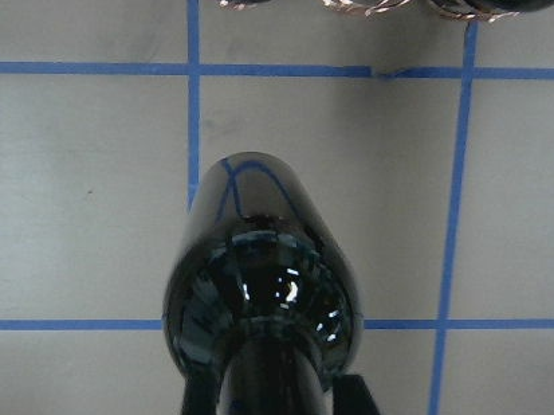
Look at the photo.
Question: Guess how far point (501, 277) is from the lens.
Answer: 60.2 cm.

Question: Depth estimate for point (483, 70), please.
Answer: 54.6 cm.

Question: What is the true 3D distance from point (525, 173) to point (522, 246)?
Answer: 6.9 cm.

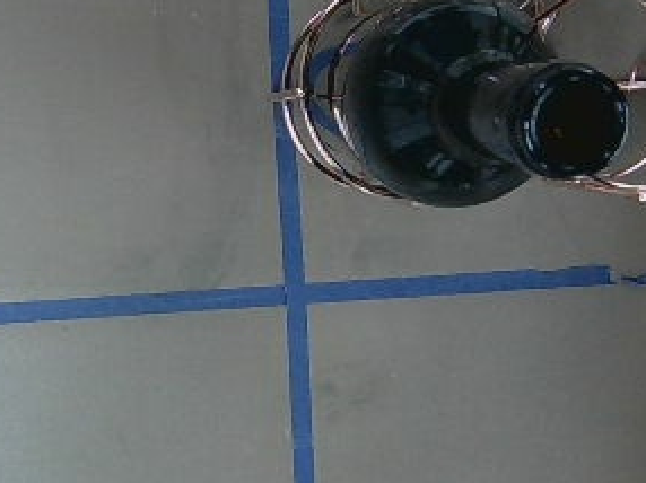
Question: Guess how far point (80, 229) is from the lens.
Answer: 48.7 cm.

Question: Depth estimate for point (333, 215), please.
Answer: 50.4 cm.

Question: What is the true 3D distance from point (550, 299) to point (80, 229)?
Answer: 22.9 cm.

